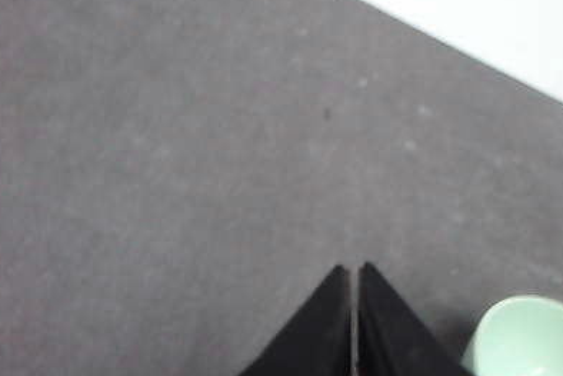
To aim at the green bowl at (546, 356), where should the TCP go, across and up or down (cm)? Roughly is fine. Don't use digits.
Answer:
eleven centimetres to the right, then seventeen centimetres down
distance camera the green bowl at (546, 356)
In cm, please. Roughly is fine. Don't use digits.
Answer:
thirty-six centimetres
